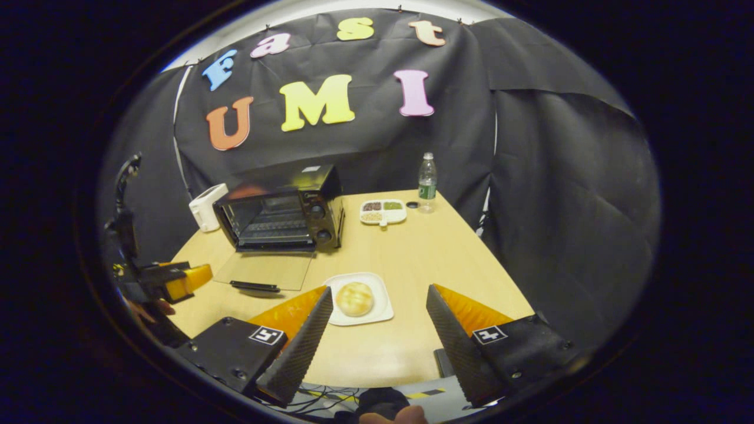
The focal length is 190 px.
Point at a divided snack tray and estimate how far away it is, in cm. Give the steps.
Location: (386, 208)
Endpoints: (359, 212), (406, 210)
Size in pixels = sqrt((406 - 359)^2 + (212 - 210)^2) = 47 px
True size ≈ 15.5 cm
Distance from the camera = focal length * true size / size in pixels = 190 * 15.5 / 47 = 62.7 cm
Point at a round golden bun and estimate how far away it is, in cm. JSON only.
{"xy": [354, 299], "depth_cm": 30.5}
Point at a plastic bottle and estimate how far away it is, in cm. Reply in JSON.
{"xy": [427, 171], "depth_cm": 56.2}
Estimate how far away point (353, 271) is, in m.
0.417
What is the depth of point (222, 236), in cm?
54.8
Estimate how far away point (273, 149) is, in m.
0.773
